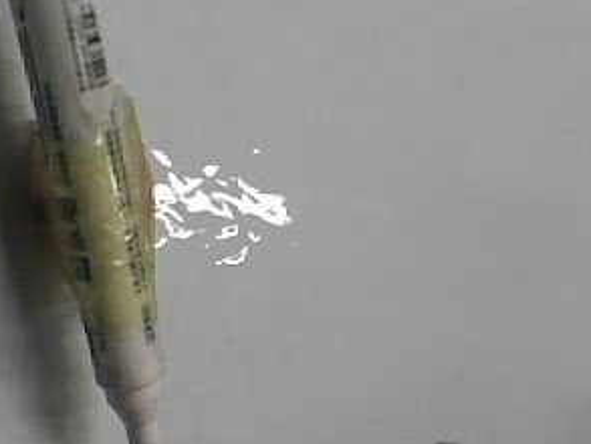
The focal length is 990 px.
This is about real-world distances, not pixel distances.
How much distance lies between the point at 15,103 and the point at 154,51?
37 mm

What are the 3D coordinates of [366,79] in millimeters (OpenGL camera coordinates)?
(19, 39, -276)

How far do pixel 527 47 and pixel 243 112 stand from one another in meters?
0.12

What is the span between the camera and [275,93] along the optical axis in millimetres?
254

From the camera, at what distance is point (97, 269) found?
0.20m

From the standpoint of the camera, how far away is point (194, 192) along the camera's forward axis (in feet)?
0.79

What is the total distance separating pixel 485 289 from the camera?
13.05 inches

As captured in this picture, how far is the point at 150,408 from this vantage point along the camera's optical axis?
0.692 ft

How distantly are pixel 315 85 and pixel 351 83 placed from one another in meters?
0.01

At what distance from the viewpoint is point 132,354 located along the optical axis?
0.665 feet

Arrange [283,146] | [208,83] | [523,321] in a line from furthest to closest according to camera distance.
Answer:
[523,321]
[283,146]
[208,83]

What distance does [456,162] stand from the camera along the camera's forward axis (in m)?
0.31

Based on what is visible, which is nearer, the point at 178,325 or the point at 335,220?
the point at 178,325

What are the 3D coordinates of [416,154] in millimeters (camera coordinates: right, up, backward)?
(35, 20, -296)

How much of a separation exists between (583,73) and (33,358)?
219 millimetres

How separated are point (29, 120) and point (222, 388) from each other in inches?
3.56

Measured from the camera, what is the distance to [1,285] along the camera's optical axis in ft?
0.68

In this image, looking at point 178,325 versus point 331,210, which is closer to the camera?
point 178,325

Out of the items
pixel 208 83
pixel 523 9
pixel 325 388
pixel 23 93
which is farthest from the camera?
pixel 523 9

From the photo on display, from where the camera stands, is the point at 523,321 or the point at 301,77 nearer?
the point at 301,77

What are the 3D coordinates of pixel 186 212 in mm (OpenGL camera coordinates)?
(-26, 2, -240)

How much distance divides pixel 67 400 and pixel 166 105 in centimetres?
7.2

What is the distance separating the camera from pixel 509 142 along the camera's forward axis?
0.33 m
